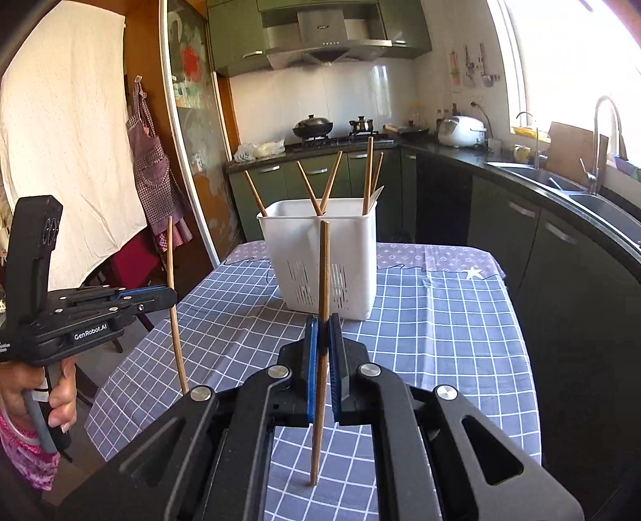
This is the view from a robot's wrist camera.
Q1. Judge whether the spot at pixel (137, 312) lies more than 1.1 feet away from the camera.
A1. no

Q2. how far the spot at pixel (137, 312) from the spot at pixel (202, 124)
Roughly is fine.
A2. 5 feet

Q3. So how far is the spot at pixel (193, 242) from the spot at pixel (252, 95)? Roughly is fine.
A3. 5 feet

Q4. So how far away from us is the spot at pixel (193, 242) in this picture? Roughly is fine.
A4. 4 feet

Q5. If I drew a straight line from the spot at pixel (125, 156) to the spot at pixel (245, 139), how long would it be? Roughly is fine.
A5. 4 feet

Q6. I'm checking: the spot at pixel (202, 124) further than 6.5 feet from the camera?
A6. no

